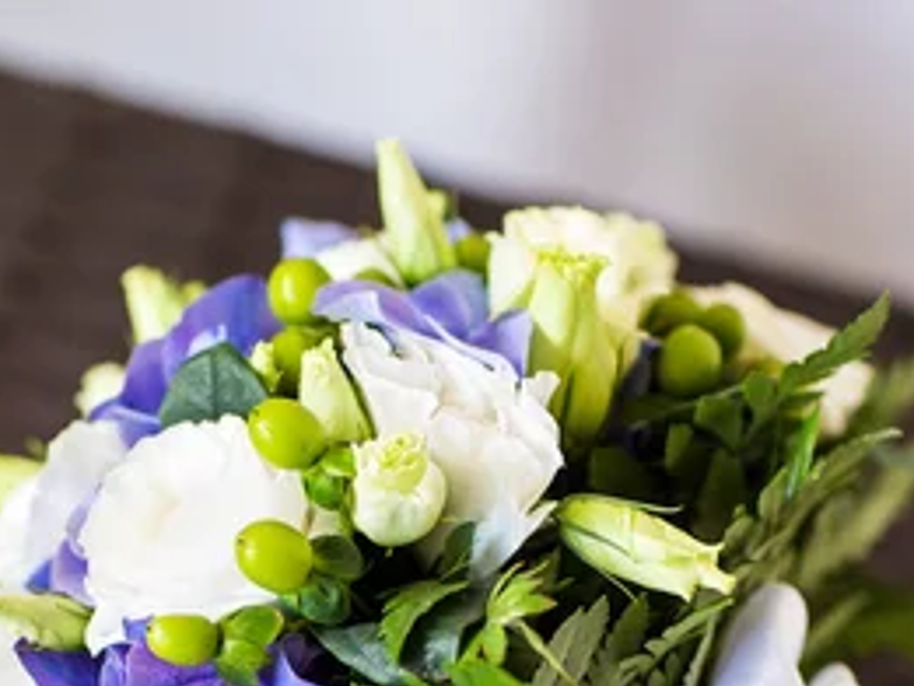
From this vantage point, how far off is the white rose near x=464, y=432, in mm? 616 millimetres.
